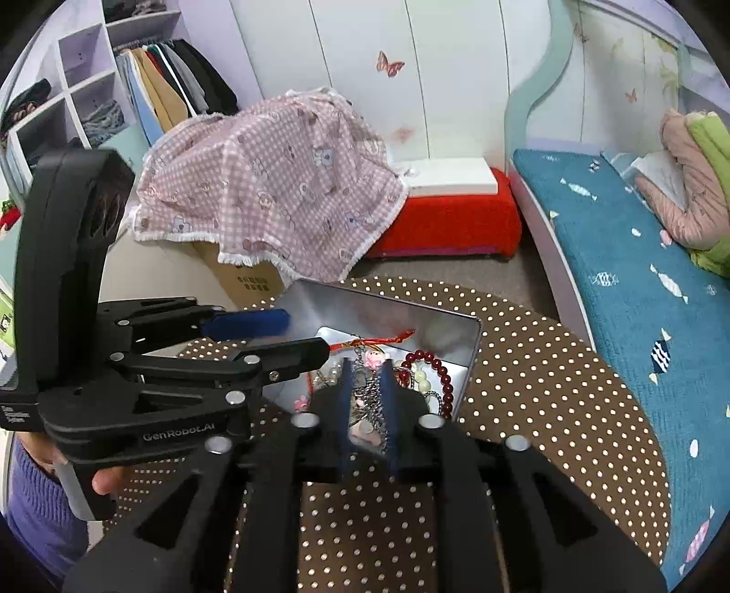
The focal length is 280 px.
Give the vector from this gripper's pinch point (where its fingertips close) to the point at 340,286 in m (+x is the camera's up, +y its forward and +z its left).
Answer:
(0.044, 0.066, 0.018)

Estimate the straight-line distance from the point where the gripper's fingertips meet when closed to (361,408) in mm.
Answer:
78

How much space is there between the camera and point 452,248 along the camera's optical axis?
46.61 inches

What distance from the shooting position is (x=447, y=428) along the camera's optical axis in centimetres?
7.6

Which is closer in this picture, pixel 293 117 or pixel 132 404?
pixel 132 404

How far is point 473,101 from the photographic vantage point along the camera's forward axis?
0.957m

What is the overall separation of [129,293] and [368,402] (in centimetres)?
88.9

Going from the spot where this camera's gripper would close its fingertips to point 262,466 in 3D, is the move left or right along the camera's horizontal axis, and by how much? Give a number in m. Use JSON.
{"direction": "left", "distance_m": 0.027}

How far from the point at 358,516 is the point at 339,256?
944mm

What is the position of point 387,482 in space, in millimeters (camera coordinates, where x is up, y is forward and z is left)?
(-126, 162, -16)

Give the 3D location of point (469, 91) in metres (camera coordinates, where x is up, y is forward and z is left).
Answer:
(0.904, 0.925, -0.460)

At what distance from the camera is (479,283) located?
1.154 m

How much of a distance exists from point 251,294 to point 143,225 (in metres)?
0.514

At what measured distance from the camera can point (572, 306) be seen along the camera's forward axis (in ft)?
1.903

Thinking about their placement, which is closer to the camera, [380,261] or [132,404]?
[132,404]

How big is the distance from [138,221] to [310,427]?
96.2 centimetres

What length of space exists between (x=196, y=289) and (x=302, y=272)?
492 millimetres

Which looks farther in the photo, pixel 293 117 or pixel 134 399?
pixel 293 117

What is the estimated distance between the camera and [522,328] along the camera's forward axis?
0.708 ft

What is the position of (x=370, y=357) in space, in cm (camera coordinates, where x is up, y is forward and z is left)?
(-4.7, 21.9, -0.5)

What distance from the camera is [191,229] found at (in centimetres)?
81.4

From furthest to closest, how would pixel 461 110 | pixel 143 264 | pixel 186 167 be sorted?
pixel 461 110 → pixel 143 264 → pixel 186 167

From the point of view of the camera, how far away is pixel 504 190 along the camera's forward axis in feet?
3.312

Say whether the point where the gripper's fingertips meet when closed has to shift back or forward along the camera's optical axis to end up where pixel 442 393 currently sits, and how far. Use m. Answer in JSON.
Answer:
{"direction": "forward", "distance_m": 0.066}

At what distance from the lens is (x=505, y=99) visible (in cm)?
90.4

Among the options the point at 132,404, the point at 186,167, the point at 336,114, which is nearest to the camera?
the point at 132,404

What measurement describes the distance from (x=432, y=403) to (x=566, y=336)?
0.437 feet
